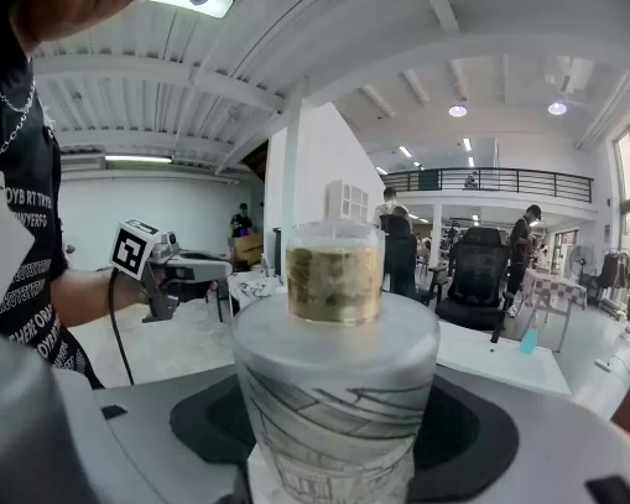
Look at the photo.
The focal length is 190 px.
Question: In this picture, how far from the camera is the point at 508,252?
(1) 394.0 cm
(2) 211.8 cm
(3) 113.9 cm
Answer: 3

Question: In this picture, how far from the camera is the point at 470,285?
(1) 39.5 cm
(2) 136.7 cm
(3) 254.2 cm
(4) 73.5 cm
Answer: 2

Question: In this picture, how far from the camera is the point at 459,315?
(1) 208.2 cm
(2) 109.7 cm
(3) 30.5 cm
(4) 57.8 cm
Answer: 2

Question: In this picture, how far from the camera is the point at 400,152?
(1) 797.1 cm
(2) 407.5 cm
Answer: 1

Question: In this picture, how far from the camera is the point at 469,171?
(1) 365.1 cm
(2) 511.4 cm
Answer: 2

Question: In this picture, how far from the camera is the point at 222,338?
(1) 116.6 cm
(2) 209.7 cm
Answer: 2

